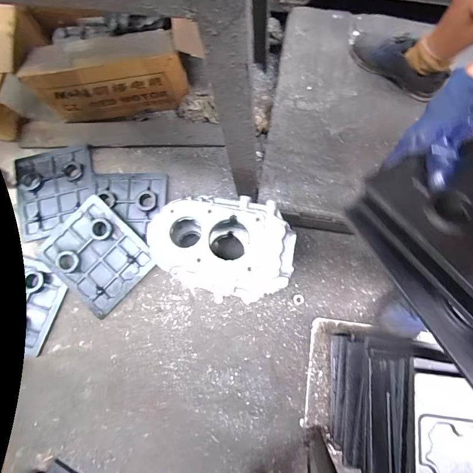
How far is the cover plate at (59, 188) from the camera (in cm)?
88.4
